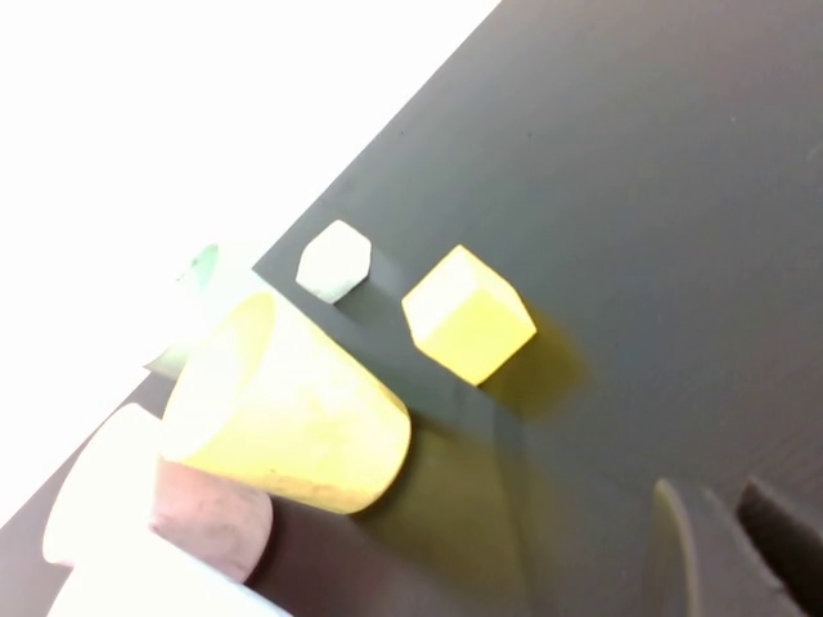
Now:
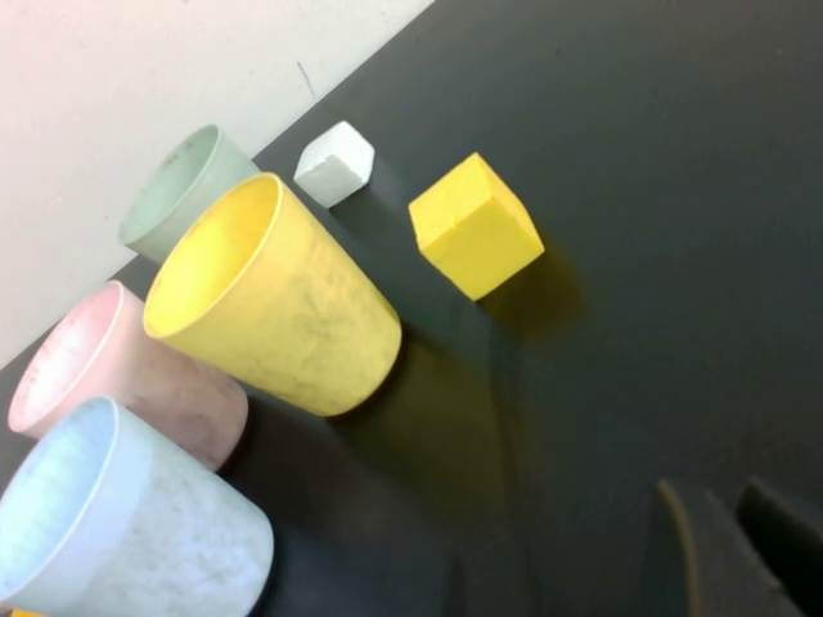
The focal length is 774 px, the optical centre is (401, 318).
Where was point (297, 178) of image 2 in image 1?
[299, 278]
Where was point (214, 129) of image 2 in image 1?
[215, 246]
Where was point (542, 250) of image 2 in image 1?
[534, 330]
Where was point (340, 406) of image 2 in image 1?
[358, 503]
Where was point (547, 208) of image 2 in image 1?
[535, 289]
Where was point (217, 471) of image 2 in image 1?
[246, 580]
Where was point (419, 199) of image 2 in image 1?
[410, 295]
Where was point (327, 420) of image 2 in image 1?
[348, 517]
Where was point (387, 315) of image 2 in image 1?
[395, 408]
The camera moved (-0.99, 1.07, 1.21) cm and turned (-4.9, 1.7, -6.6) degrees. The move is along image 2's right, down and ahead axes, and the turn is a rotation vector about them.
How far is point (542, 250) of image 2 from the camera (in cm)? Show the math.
Match in image 1: (534, 330)
Lens distortion: small
Corrected for the turn = (534, 330) rotated by (4.9, -1.7, 6.6) degrees = (512, 278)
Parallax in x = 512 - 542 = -30 px
Pixels from centre = 512 - 401 = 111 px
Depth = (focal length * move right - pixels from centre * move ahead) / parallax = (774 * (-0.99) - 111 * 1.21) / (-30) = (-766.26 - 134.31) / (-30) = -900.57 / (-30) = 30.0 cm
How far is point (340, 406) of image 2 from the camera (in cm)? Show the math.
Match in image 1: (358, 503)
Lens distortion: small
Corrected for the turn = (358, 503) rotated by (4.9, -1.7, 6.6) degrees = (319, 427)
Parallax in x = 319 - 340 = -21 px
Pixels from centre = 319 - 401 = -82 px
Depth = (focal length * move right - pixels from centre * move ahead) / parallax = (774 * (-0.99) - (-82) * 1.21) / (-21) = (-766.26 - (-99.22)) / (-21) = -667.04 / (-21) = 31.8 cm
